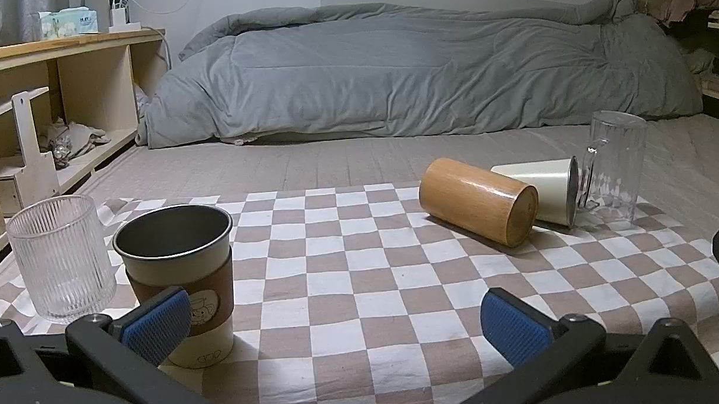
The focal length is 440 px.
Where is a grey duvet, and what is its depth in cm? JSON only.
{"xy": [367, 68], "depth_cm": 118.8}
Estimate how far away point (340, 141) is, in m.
1.15
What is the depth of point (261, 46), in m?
1.23
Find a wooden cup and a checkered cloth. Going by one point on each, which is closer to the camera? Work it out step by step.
Wooden cup: pixel (495, 206), depth ≈ 42.8 cm
Checkered cloth: pixel (358, 297), depth ≈ 38.1 cm
Compare the depths: 38.1 < 42.8
Answer: checkered cloth
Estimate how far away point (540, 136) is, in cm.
110.4
